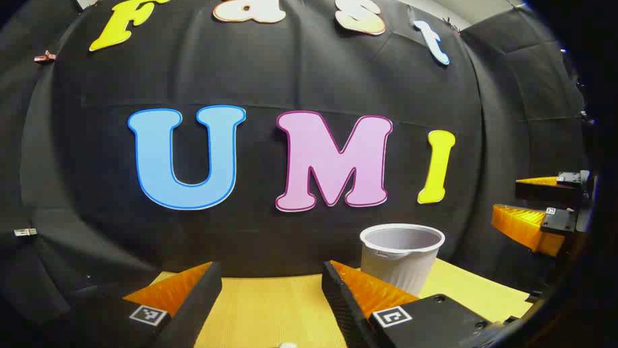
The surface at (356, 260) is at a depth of 65 centimetres.
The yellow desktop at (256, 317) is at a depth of 41 centimetres.
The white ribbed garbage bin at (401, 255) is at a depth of 39 centimetres.
